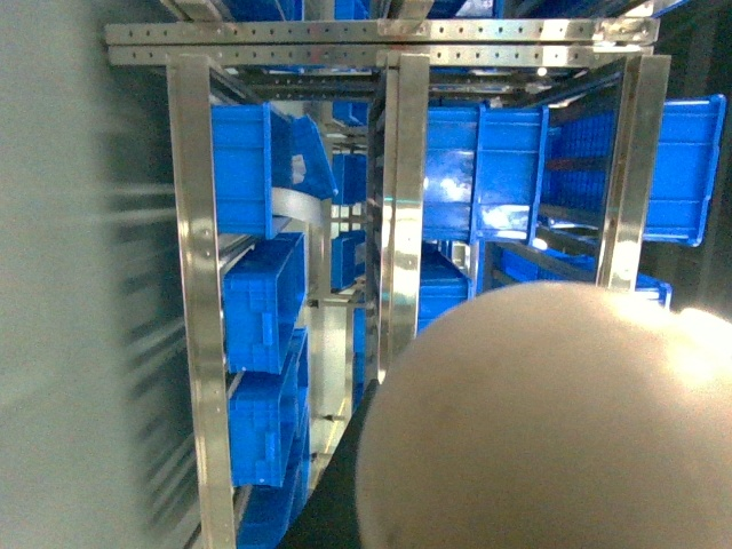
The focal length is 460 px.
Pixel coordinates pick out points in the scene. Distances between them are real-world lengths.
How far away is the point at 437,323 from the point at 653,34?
4.398ft

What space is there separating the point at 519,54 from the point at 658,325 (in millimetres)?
1267

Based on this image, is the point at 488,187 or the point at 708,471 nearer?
the point at 708,471

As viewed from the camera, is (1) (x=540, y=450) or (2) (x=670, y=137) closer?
(1) (x=540, y=450)

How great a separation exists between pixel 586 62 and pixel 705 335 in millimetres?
1307

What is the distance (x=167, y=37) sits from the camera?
3.969ft

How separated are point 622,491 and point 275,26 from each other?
1.341 m

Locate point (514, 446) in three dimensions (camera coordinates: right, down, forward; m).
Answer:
(0.020, 0.024, 0.069)

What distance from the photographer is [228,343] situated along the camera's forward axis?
1.382 m

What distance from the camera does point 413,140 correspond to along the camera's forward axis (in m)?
1.101

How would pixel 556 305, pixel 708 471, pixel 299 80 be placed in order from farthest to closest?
pixel 299 80 → pixel 556 305 → pixel 708 471

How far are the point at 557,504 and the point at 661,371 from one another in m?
0.027

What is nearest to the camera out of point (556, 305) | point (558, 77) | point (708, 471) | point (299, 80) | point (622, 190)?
point (708, 471)

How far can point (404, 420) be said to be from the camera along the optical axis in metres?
0.082

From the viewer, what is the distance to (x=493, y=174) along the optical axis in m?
1.159

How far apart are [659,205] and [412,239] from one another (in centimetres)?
63.6

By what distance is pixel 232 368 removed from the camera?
1405mm

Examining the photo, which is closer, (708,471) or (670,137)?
(708,471)

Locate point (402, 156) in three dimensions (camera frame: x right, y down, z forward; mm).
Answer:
(59, -310, 1111)

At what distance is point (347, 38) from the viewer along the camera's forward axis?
1.169 meters

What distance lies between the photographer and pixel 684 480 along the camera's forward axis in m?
0.063

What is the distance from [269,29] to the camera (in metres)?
1.177

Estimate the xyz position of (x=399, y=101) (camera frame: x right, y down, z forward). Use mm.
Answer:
(53, -432, 1082)
